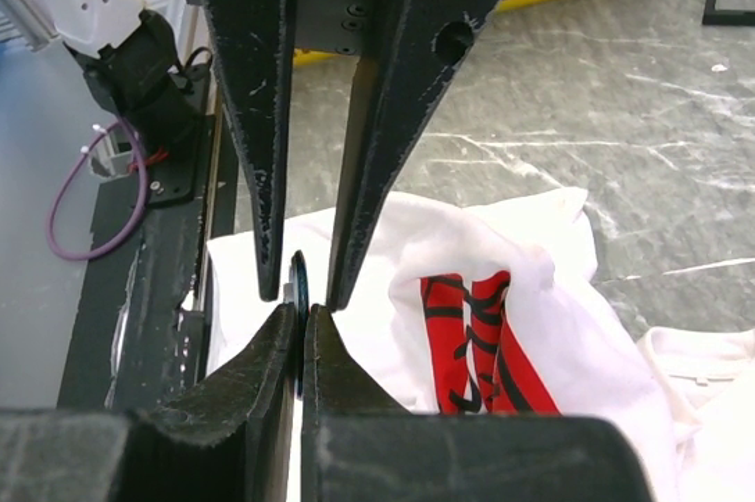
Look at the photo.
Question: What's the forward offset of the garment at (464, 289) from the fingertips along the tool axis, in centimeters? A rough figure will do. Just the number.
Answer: 9

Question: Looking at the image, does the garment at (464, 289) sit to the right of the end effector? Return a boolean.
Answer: True

